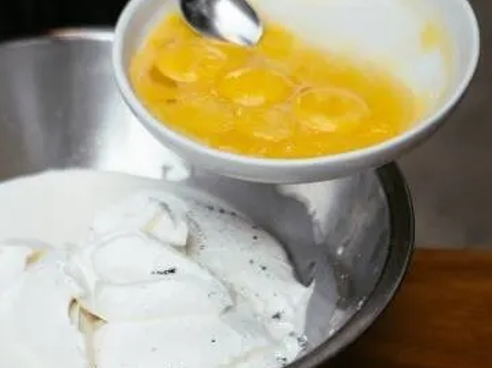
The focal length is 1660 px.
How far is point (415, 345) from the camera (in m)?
0.79
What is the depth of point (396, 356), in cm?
79.0
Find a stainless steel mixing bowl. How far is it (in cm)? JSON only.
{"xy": [37, 135], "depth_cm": 90.3}
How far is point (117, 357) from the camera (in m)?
0.74
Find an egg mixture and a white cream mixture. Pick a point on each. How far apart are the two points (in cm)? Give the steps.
Egg mixture: at (292, 70), depth ~ 79.1 cm
White cream mixture: at (95, 290), depth ~ 75.9 cm
Offset in the image plane ~ 13.9 cm
Depth offset = 79.1 - 75.9 = 3.2 cm
Distance = sqrt(offset in the image plane**2 + depth offset**2) = sqrt(13.9**2 + 3.2**2) = 14.3 cm
